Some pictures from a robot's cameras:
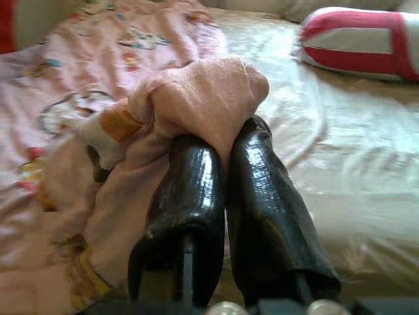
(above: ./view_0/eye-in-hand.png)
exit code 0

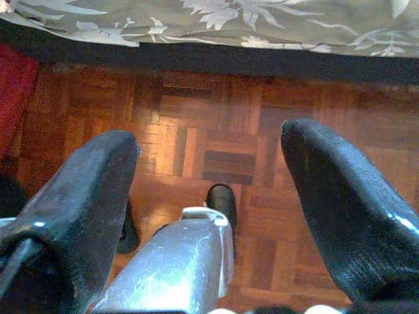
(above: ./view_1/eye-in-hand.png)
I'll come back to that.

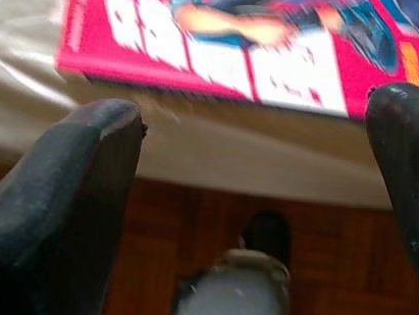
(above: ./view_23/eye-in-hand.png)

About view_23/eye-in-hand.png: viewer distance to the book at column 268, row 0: 20.6cm
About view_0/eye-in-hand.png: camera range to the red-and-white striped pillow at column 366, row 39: 84.4cm
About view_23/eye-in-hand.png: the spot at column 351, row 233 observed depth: 82.3cm
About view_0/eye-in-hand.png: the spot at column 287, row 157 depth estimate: 59.1cm
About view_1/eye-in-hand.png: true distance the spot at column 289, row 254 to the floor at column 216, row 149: 32.3cm
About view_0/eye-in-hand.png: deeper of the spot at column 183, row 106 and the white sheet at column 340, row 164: the white sheet at column 340, row 164
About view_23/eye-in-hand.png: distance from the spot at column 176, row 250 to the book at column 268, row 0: 70.5cm
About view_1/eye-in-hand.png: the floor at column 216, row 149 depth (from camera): 67.9cm
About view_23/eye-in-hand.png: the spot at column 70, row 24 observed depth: 23.0cm
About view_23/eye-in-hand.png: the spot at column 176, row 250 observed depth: 85.0cm
